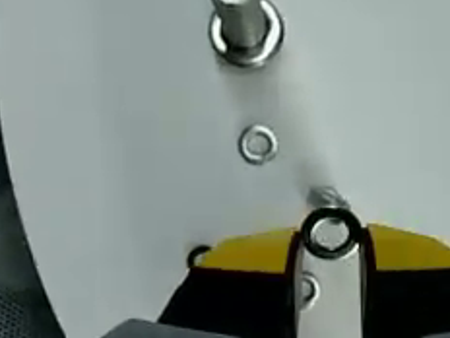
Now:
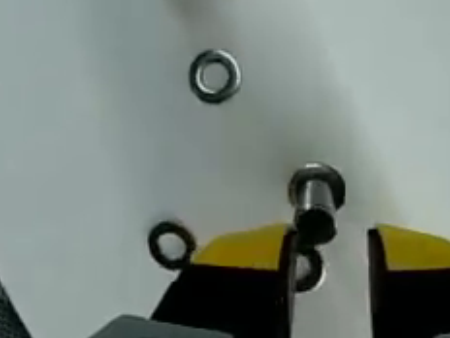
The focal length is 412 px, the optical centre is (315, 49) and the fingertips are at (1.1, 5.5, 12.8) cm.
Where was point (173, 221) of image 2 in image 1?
[207, 246]
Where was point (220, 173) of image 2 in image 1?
[251, 215]
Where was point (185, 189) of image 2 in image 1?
[218, 223]
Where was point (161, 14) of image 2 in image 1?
[219, 94]
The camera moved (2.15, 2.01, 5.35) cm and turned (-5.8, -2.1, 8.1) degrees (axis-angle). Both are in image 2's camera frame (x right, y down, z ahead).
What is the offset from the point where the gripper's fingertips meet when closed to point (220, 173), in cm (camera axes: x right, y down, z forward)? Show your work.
Same point in image 1: (251, 215)
Lens distortion: large, but it has little effect on this depth
With the camera's turn undone = (251, 215) rotated by (5.8, 2.1, -8.1) degrees = (288, 174)
Shift in x = 288 − 220 = 68 px
Pixels from centre = 288 − 315 = -27 px
Depth = (focal length × move right − pixels from centre × move ahead) ÷ shift = (412 × 2.15 − (-27) × 5.35) ÷ 68 = (885.8 − (-144.45)) ÷ 68 = 1030.25 ÷ 68 = 15.2 cm
Right of the camera ≈ -3.7 cm
Down from the camera ≈ 4.8 cm
From the fingertips = (right, down, depth) − fingertips = (-3.7, 4.8, 15.2) − (1.1, 5.5, 12.8) = (-4.8, -0.7, 2.4) cm
Between the fingers? no
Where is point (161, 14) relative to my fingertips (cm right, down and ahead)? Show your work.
Same point in image 1: (219, 94)
Lens distortion: small
With the camera's turn undone = (219, 94) rotated by (5.8, 2.1, -8.1) degrees = (240, 64)
Shift in x = 240 − 161 = 79 px
Pixels from centre = 240 − 315 = -75 px
Depth = (focal length × move right − pixels from centre × move ahead) ÷ shift = (412 × 2.15 − (-75) × 5.35) ÷ 79 = (885.8 − (-401.25)) ÷ 79 = 1287.05 ÷ 79 = 16.3 cm
Right of the camera ≈ -6.4 cm
Down from the camera ≈ -1.5 cm
From the fingertips = (right, down, depth) − fingertips = (-6.4, -1.5, 16.3) − (1.1, 5.5, 12.8) = (-7.5, -7.0, 3.5) cm
Between the fingers? no
